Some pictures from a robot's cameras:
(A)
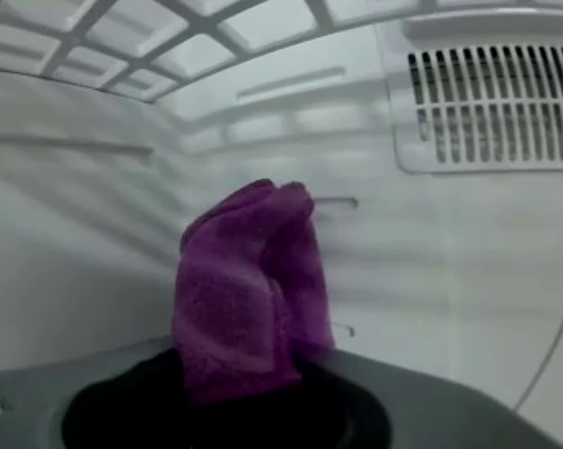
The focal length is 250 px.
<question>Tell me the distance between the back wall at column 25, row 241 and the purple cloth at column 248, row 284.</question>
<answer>approx. 8.9 centimeters</answer>
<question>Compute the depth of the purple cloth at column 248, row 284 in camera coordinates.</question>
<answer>approx. 8.3 centimeters</answer>
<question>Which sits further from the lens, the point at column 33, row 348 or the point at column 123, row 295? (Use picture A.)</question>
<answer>the point at column 123, row 295</answer>
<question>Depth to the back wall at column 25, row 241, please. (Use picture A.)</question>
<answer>approx. 6.5 centimeters</answer>
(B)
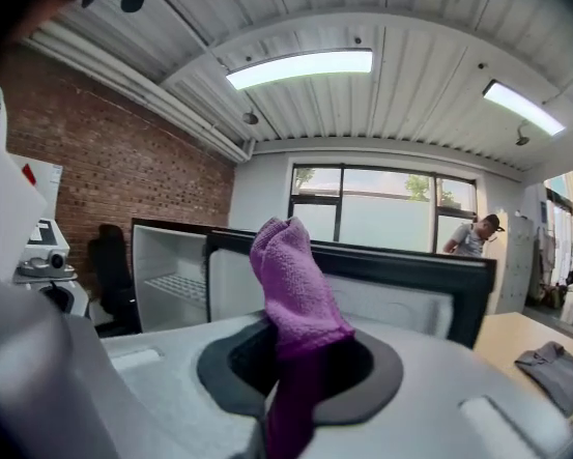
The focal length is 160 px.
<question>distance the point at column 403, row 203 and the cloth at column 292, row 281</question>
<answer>approx. 285.2 centimeters</answer>
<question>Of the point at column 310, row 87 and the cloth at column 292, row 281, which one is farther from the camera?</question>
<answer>the point at column 310, row 87</answer>
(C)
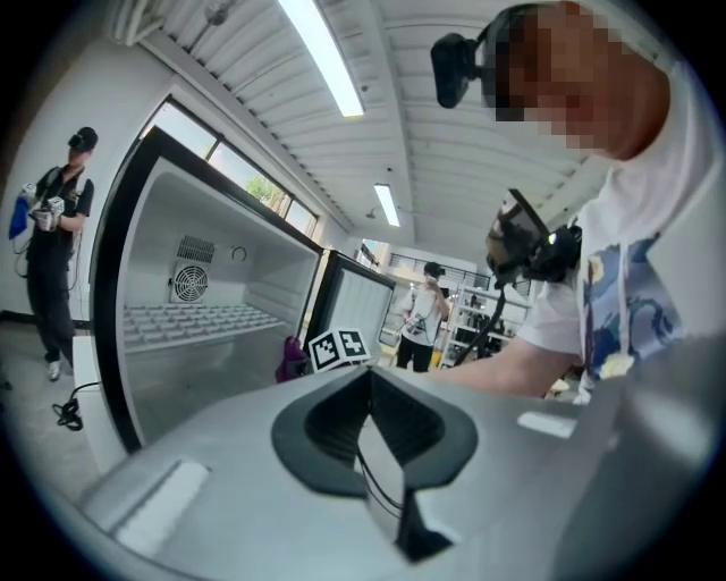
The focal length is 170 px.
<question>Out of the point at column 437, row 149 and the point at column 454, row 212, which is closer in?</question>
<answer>the point at column 437, row 149</answer>
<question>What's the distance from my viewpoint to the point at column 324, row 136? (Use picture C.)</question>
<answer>approx. 167.3 centimeters</answer>
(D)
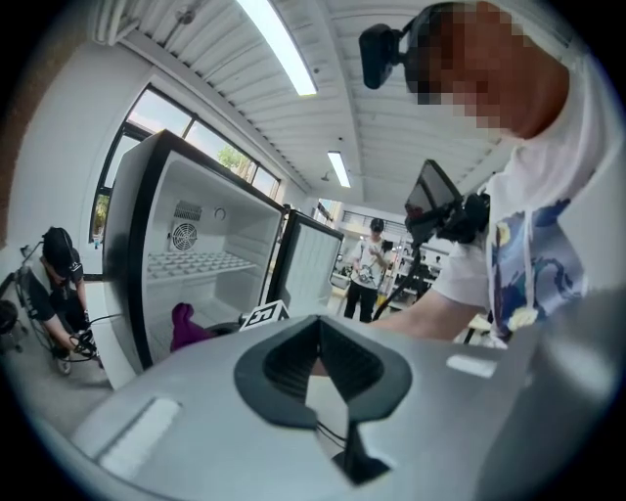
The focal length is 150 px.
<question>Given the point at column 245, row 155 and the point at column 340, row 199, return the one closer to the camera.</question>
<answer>the point at column 245, row 155</answer>
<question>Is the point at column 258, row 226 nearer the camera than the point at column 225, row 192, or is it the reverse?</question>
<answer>the point at column 225, row 192</answer>
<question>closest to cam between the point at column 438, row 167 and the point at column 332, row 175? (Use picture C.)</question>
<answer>the point at column 438, row 167</answer>
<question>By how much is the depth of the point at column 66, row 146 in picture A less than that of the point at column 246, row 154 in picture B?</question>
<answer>243.4 centimeters</answer>
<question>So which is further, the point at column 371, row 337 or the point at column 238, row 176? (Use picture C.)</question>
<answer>the point at column 238, row 176</answer>
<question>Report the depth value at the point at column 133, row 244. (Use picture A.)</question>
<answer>approx. 11.3 centimeters</answer>
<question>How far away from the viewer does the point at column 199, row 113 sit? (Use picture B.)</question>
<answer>approx. 178.4 centimeters</answer>
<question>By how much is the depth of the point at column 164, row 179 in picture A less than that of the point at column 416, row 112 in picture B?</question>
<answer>109.9 centimeters</answer>
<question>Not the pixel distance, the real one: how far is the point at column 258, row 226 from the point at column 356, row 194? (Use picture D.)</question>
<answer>approx. 377.6 centimeters</answer>
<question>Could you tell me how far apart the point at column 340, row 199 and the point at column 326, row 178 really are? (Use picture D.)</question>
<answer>approx. 116.5 centimeters</answer>
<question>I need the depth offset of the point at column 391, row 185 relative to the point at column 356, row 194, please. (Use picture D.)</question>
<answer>approx. -92.1 centimeters</answer>
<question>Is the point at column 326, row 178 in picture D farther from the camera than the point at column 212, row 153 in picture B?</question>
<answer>yep</answer>
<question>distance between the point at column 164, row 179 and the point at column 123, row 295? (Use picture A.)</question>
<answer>approx. 6.9 centimeters</answer>
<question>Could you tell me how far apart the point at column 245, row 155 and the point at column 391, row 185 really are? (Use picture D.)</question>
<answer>approx. 313.5 centimeters</answer>
